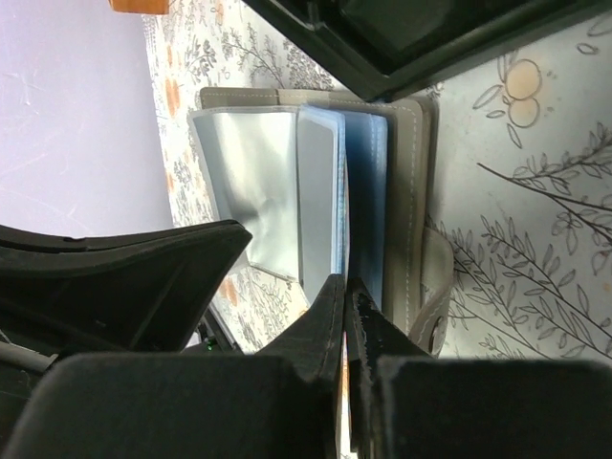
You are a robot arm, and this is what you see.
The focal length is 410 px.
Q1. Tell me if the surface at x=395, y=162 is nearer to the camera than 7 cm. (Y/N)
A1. N

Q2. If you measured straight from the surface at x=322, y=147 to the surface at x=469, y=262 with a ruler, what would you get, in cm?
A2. 7.3 cm

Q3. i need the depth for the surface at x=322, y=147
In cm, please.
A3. 16.5 cm

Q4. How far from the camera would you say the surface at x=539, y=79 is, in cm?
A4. 9.3 cm

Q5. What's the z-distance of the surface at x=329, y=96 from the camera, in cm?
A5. 17.8 cm

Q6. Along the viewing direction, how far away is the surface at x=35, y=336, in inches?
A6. 6.6 in

